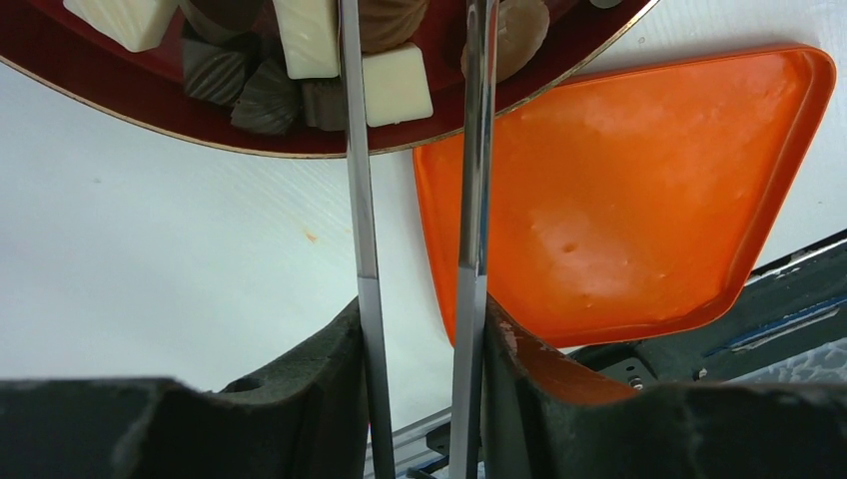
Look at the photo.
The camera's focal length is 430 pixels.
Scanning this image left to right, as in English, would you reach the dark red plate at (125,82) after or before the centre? before
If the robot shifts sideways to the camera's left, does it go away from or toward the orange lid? away from
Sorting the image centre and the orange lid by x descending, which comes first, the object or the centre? the object
